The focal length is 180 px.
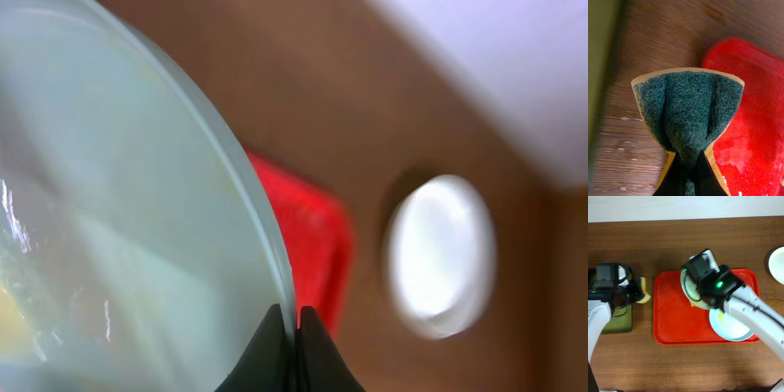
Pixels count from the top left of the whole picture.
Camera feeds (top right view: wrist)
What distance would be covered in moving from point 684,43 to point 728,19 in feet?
0.229

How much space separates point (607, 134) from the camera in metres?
0.167

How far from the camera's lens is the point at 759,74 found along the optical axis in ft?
0.794

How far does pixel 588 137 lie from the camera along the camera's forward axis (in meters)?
0.158

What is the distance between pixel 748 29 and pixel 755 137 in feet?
0.489

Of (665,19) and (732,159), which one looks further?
(732,159)

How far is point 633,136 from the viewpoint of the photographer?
0.177 metres

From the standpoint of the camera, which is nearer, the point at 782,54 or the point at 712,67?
the point at 712,67

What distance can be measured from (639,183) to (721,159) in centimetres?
10.2

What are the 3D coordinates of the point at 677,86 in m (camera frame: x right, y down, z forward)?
(-0.004, -0.005, 0.088)

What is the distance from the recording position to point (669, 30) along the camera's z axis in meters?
0.187

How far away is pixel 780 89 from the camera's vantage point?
262 millimetres

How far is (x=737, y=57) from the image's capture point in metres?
0.222

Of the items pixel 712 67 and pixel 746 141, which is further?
pixel 746 141

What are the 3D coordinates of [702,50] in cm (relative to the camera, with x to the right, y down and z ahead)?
(1.9, -5.5, 20.4)

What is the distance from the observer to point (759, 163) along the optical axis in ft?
0.823

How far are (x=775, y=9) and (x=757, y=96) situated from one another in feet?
0.431

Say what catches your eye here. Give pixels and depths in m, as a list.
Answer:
- yellow-and-green sponge [686,109]: 0.085 m
- tray [773,109]: 0.257 m
